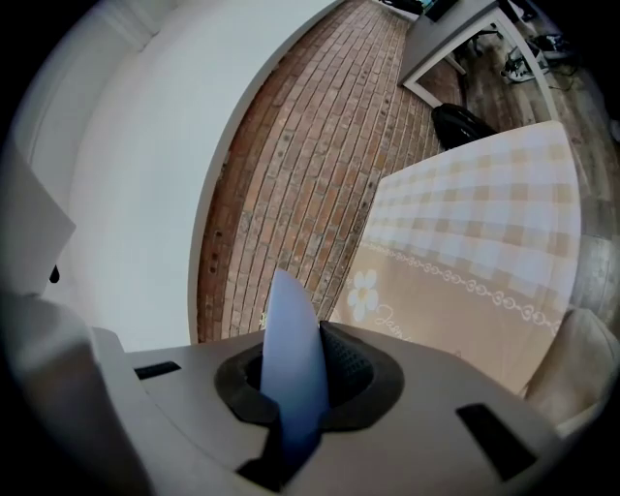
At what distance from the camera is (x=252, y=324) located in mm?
813

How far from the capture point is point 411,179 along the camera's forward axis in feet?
1.270

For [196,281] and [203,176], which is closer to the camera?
[203,176]

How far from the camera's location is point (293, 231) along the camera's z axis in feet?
2.352

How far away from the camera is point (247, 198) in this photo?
658 mm

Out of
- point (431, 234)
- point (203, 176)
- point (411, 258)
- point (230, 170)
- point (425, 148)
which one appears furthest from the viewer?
point (425, 148)

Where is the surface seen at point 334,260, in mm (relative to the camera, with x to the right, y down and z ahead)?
(122, 58, 775)

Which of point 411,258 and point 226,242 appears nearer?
point 411,258

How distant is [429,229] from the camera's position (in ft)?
0.952

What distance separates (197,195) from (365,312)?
0.782 metres

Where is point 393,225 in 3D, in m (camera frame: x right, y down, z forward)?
(0.262, -0.077, 0.430)

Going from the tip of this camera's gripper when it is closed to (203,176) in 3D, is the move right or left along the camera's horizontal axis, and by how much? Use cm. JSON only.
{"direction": "left", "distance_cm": 43.6}

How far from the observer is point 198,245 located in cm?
60.0

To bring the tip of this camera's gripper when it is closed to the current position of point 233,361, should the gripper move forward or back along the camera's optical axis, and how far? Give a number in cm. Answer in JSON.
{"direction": "back", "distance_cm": 5.4}

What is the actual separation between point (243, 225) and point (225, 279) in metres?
0.321

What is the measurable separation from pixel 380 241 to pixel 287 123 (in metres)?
0.717

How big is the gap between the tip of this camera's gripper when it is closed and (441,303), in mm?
280

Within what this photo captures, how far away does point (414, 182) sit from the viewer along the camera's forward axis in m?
0.372

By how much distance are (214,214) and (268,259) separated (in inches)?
14.26

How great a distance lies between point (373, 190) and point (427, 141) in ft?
1.943

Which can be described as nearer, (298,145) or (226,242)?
(298,145)

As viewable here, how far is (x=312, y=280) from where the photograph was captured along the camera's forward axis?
786 mm

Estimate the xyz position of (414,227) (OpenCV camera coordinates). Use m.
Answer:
(0.272, -0.059, 0.342)

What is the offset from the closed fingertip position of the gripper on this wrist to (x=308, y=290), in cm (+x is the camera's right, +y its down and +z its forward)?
(-1.1, 17.5, 69.1)

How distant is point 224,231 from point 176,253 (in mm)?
253

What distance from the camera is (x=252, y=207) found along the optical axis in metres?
0.671

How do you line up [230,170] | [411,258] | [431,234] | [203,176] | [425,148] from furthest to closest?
1. [425,148]
2. [230,170]
3. [203,176]
4. [411,258]
5. [431,234]
